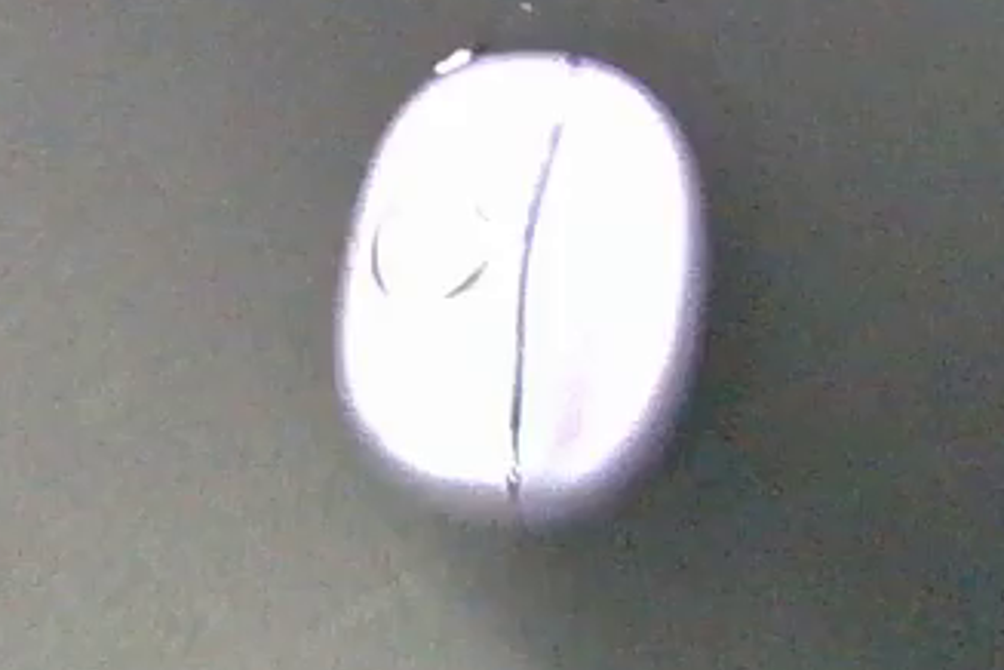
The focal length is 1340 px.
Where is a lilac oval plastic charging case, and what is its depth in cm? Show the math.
Location: (523, 268)
Endpoints: (508, 520), (535, 54)
Apparent size = √((535 − 508)² + (520 − 54)²) = 467 px
Physical size ≈ 6.0 cm
Depth = focal length × physical size ÷ apparent size = 1340 × 6.0 ÷ 467 = 17.2 cm
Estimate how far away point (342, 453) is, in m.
0.192
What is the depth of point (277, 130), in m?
0.212
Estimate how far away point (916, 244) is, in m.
0.180
